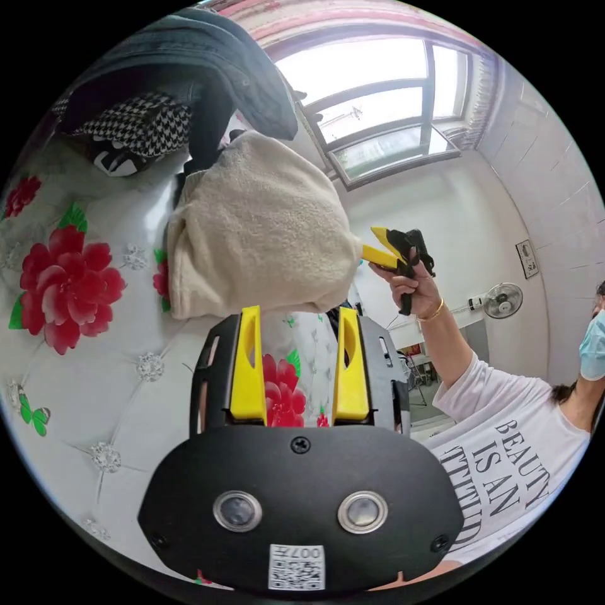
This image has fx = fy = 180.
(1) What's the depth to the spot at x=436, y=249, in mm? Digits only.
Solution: 1519
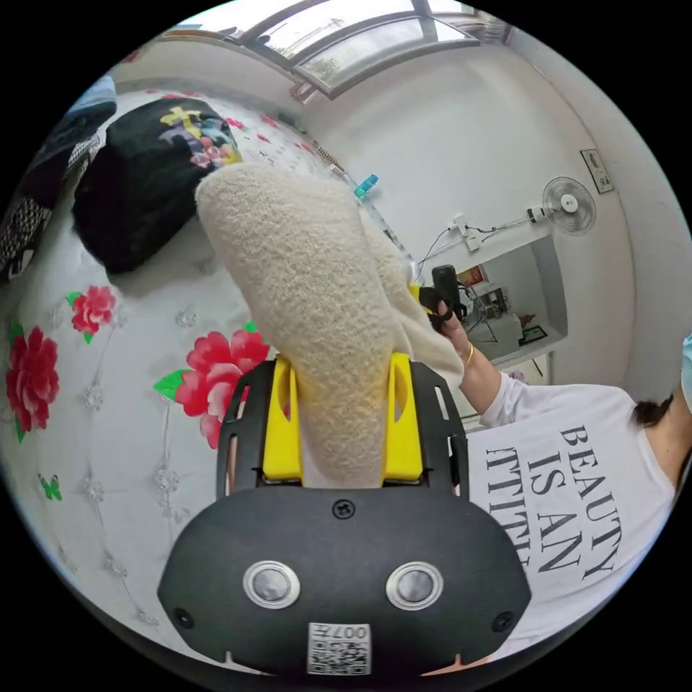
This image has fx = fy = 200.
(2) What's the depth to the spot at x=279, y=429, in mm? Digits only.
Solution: 75
